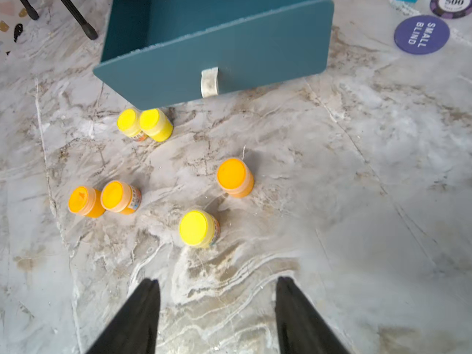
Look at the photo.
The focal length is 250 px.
The approach-axis offset between the TCP and the yellow can seen at (197, 228) is 11.9 centimeters.
Compared with the jaws, the yellow can seen at (197, 228) is off to the left.
